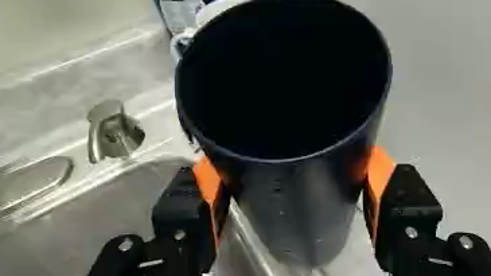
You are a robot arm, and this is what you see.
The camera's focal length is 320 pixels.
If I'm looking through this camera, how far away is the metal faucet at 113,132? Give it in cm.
40.3 cm

